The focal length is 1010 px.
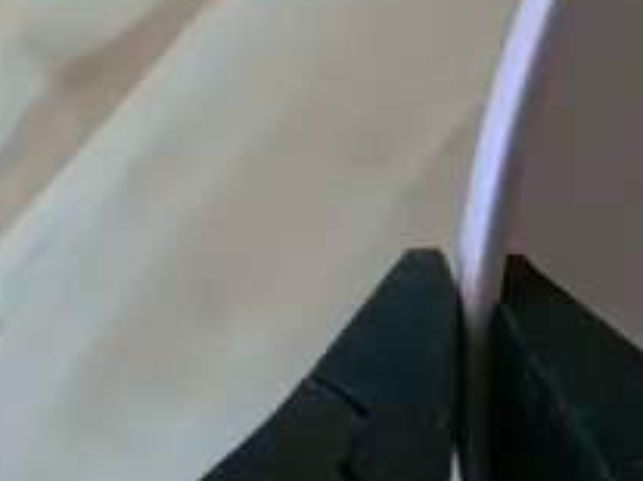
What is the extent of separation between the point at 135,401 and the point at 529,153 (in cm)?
24.8

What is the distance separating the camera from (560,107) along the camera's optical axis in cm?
10.3

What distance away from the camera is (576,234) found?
0.11 m

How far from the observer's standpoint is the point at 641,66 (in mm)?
107

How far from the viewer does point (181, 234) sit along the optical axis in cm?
32.9

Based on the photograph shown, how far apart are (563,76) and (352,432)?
50 millimetres

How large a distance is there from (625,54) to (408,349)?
0.151 feet

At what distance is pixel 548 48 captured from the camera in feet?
0.32

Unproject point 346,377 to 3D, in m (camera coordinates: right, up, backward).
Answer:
(0.002, -0.010, -0.076)

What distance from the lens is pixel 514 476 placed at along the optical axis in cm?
8.6

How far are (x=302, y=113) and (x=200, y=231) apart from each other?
0.165 ft

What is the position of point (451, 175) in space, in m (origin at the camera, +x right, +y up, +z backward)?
(0.042, 0.021, -0.319)

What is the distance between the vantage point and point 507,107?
0.311 feet

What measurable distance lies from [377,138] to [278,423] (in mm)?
258

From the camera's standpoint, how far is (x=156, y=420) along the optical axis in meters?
0.33

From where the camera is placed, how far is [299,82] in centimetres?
32.5

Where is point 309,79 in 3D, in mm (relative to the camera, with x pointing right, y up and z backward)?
(-4, 53, -325)
